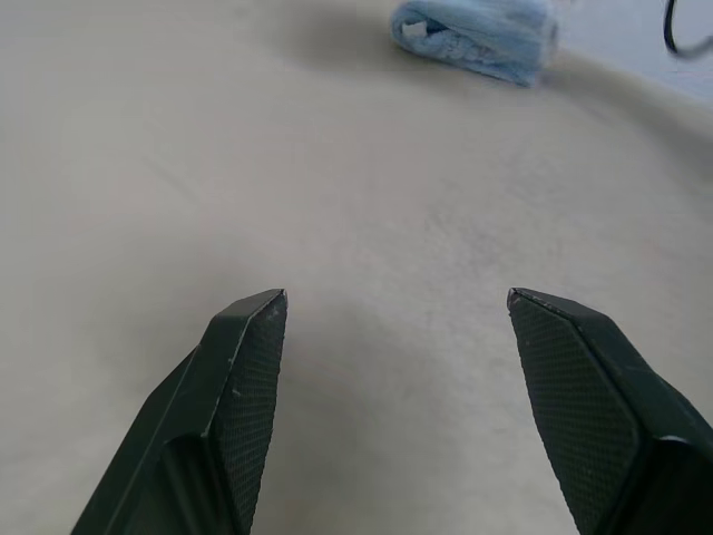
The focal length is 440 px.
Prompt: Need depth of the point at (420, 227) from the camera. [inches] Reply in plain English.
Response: 8.9 in or so.

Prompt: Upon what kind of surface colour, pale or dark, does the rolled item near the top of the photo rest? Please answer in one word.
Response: Pale

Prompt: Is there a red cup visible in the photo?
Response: No, there is no red cup visible in the photo.

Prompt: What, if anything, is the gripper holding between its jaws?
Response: The gripper is not holding anything between its jaws.

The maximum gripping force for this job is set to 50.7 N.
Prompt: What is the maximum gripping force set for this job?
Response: 50.7 N

